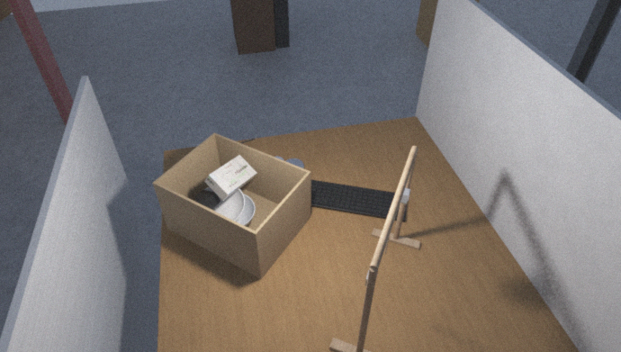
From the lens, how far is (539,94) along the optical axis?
1208mm

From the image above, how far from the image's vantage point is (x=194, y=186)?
1552mm

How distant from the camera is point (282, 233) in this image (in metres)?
1.379

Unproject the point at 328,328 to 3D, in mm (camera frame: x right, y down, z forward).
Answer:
(51, 433, 1248)

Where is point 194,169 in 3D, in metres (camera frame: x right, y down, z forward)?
(-0.404, -0.021, 1.517)

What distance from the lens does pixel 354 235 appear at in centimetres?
149.6

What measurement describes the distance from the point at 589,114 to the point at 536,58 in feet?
0.751

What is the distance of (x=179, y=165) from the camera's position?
143.6 cm

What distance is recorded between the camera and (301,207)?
1.447 m

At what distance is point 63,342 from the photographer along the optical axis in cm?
104.6

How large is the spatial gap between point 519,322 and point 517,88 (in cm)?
67.2

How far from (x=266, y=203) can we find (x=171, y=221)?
0.340 metres

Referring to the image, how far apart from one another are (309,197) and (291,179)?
85 mm

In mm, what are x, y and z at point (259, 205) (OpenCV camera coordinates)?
(-186, 109, 1591)

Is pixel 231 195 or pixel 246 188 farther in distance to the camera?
pixel 246 188

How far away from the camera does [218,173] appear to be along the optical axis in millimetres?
1414

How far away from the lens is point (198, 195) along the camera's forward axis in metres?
1.450

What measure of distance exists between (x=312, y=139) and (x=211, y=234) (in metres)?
0.693

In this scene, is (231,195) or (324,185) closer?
(231,195)

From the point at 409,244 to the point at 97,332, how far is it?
39.24 inches
